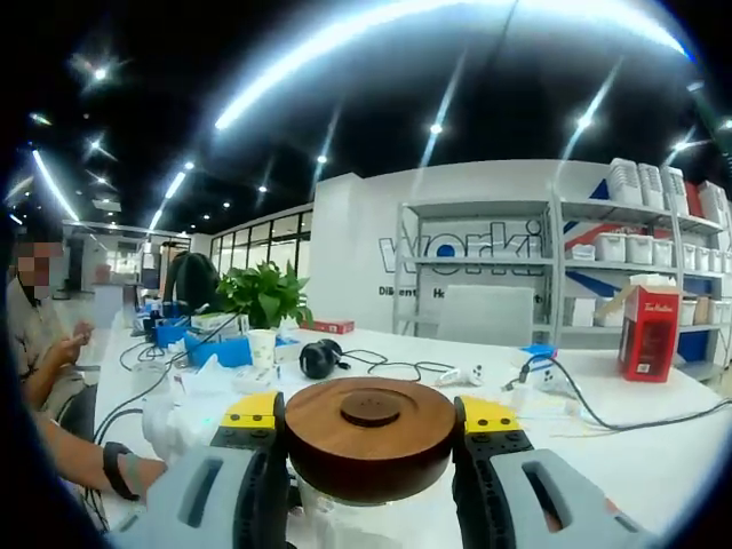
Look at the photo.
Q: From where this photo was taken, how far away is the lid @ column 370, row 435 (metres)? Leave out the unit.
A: 0.07
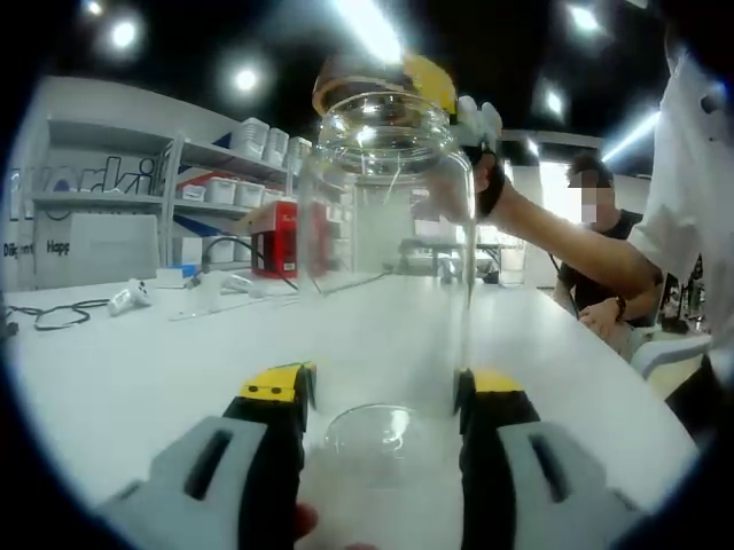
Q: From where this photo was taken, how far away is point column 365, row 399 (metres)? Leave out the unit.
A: 0.15
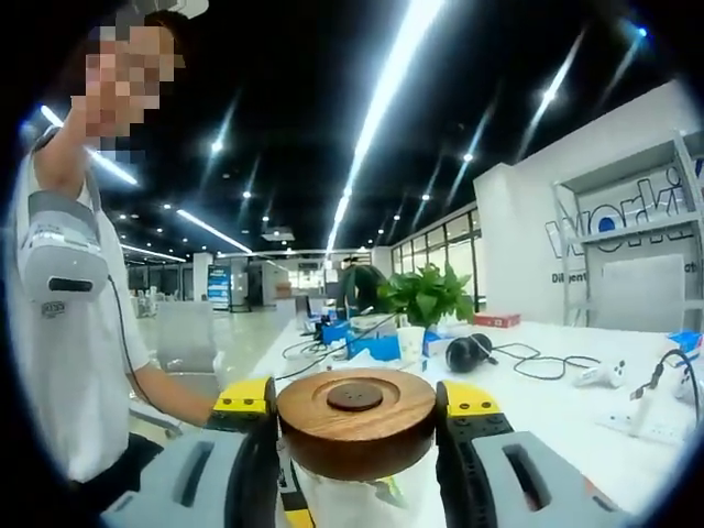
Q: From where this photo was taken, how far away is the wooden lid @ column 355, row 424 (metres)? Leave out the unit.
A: 0.08
